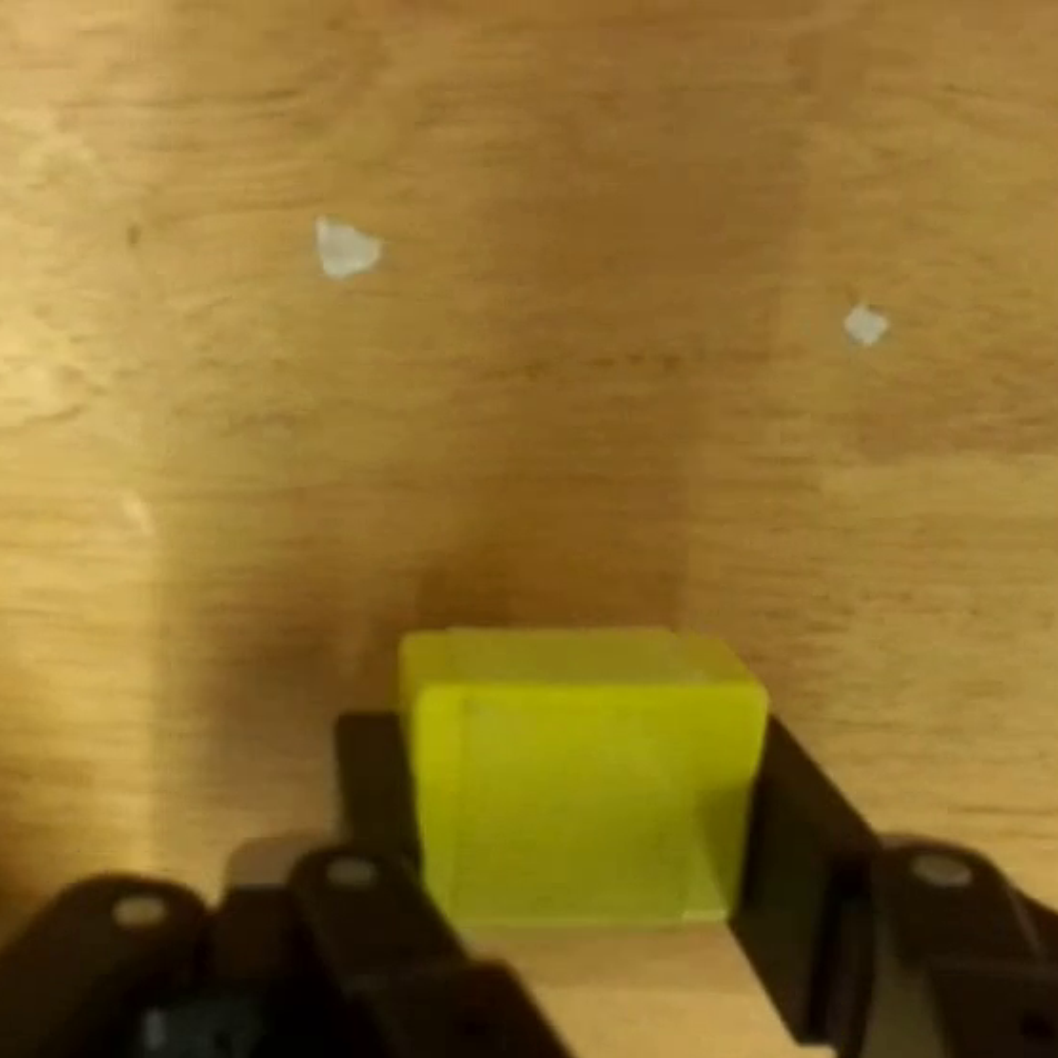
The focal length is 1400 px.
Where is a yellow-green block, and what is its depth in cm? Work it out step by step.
Pixel: (590, 817)
Edge pixels: (410, 780), (756, 780)
Apparent span = 756 - 410 = 346 px
True span: about 3.8 cm
Depth = focal length * true span / apparent span = 1400 * 3.8 / 346 = 15.4 cm
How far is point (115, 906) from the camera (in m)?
0.116
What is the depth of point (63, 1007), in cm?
10.4
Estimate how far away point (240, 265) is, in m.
0.166
